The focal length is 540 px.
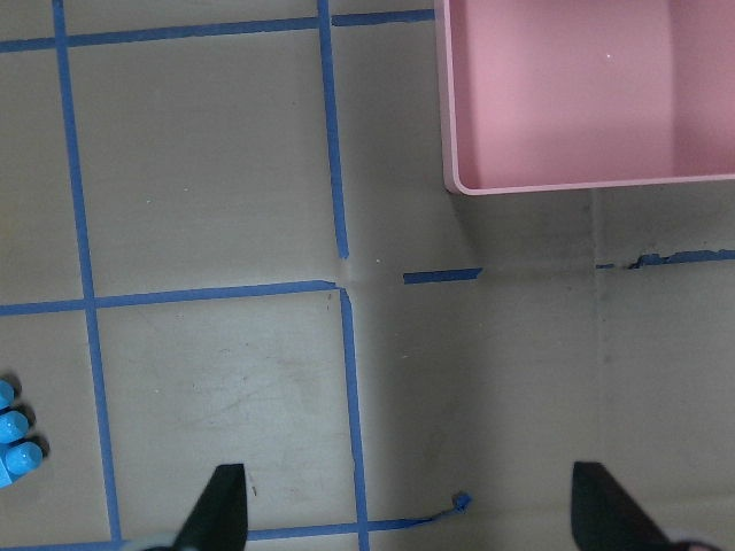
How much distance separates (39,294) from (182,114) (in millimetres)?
215

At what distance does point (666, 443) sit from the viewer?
52.3 cm

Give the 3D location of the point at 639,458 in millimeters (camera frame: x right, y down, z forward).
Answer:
(256, 181, 524)

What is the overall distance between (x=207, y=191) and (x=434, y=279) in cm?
22.4

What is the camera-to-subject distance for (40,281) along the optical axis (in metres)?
0.499

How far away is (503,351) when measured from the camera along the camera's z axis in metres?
0.510

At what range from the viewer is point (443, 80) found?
1.464 feet

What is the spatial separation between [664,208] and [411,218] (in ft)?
0.766

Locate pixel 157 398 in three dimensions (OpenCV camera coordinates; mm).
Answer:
(-208, 119, 510)

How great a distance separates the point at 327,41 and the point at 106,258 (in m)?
0.283

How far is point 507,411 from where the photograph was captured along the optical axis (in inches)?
20.31

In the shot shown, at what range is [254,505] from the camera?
51.9cm

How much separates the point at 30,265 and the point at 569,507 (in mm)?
571

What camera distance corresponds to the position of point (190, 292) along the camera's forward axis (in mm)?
501

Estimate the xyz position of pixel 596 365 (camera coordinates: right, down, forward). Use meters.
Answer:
(0.210, 0.087, 0.512)

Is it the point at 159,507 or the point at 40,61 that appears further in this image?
the point at 159,507

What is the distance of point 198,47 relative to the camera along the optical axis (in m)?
0.475

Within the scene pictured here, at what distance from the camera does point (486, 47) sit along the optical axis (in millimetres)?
475

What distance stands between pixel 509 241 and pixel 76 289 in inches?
15.95
